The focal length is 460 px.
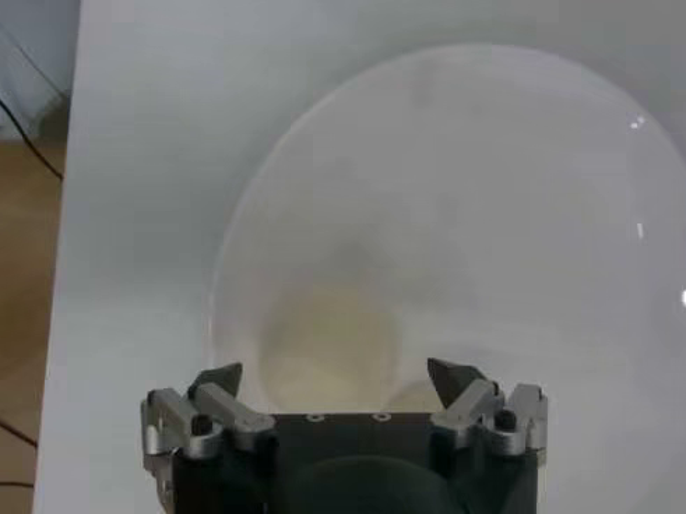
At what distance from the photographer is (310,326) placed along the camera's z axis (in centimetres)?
26.7

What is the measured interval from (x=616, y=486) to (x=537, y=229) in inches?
6.84

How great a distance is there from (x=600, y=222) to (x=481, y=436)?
19.6 centimetres

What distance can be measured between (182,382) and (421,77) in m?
0.216

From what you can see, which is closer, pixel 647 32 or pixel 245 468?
pixel 245 468

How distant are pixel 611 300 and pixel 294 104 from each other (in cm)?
23.3

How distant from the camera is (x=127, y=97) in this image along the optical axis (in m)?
0.243

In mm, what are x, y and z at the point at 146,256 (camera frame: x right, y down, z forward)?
(-111, 0, 252)

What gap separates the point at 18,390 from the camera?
95.9 cm

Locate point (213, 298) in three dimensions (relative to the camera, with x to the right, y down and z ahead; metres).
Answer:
(-0.069, 0.022, 0.239)

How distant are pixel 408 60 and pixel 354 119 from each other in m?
0.041

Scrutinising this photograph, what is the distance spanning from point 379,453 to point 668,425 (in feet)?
0.857

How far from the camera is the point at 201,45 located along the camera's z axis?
24.8 centimetres

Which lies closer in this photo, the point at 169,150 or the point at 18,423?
the point at 169,150

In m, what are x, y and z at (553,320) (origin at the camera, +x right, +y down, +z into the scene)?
(0.134, 0.041, 0.300)

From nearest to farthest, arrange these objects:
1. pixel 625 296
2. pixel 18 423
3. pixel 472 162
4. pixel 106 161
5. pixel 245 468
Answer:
1. pixel 245 468
2. pixel 106 161
3. pixel 472 162
4. pixel 625 296
5. pixel 18 423

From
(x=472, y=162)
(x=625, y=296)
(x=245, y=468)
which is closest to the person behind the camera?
(x=245, y=468)

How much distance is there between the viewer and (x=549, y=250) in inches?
11.56

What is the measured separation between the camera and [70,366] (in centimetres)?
24.9

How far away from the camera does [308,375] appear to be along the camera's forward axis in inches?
10.60

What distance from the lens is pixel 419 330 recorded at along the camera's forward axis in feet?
0.933

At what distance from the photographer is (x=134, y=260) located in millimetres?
251
